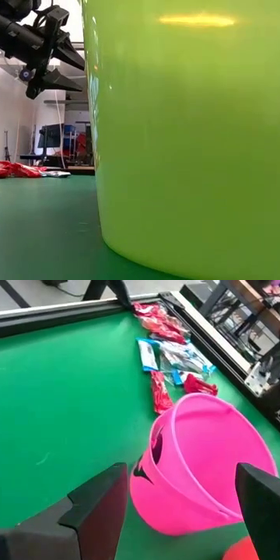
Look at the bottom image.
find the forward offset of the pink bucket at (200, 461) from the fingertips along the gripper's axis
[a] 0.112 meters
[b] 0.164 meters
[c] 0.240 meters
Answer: [c] 0.240 meters
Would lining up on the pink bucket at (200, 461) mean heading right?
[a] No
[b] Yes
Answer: [b] Yes
